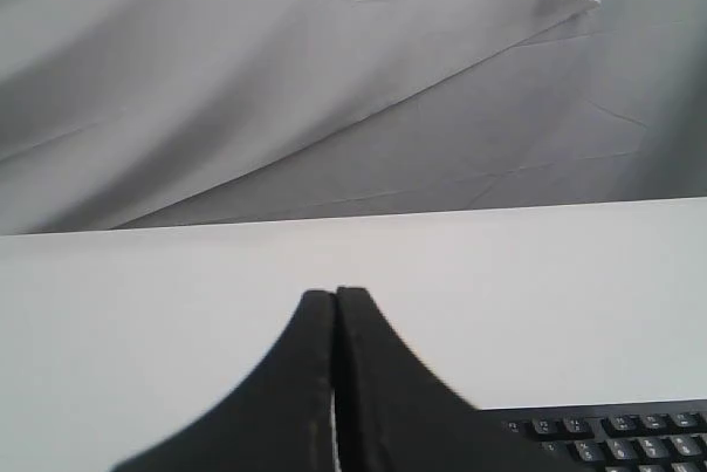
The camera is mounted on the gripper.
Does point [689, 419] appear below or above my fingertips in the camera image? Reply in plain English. In the camera image, point [689, 419] is below the fingertips.
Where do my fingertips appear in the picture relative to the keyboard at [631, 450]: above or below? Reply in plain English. The fingertips appear above the keyboard at [631, 450] in the picture.
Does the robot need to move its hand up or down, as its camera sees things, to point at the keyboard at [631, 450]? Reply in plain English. Down from the camera's view.
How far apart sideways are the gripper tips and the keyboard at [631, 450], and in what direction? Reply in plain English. Maybe 11.5 cm to the right.
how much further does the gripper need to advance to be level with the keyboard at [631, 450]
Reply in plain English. That'd be 7.7 cm.
